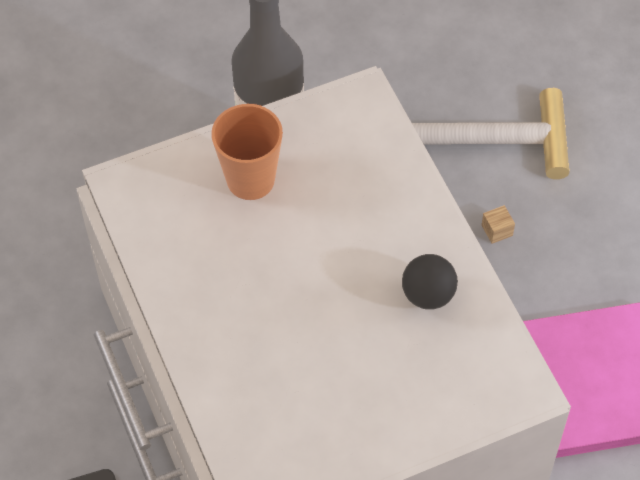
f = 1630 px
**How far off is the cup @ (248,142) from whoever took this picture? Measure in feet. Leave out the unit.**
5.2

**Estimate the distance from the camera to the ball @ (429,281). Measure in feet. Leave out the unit.**
4.9

**distance from camera to the spot at pixel (573,416)? Measure in feet. Leave out the unit.**
5.5

**Which lies at the greater depth: the hammer @ (512,133) or the spot at pixel (271,342)?**
hammer @ (512,133)

